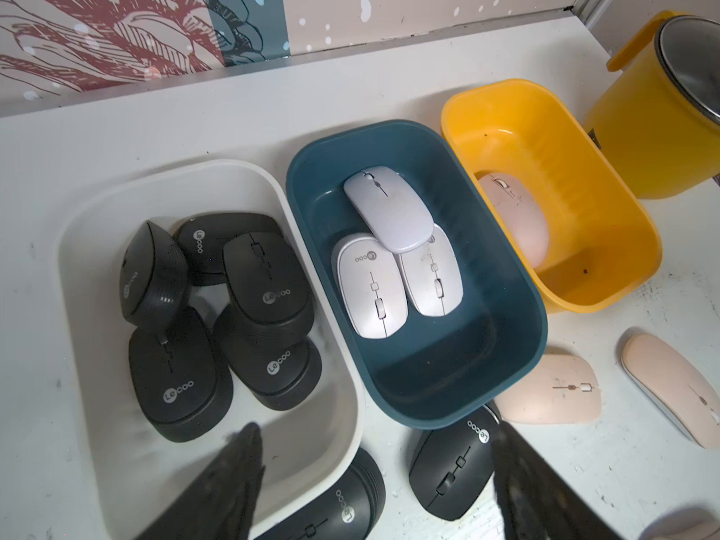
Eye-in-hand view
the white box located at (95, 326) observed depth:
226mm
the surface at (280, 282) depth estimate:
237mm
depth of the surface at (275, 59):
423mm
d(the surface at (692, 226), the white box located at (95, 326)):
668mm
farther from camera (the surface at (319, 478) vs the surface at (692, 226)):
the surface at (692, 226)
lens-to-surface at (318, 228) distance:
316mm
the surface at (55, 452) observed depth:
238mm
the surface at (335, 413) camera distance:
259mm
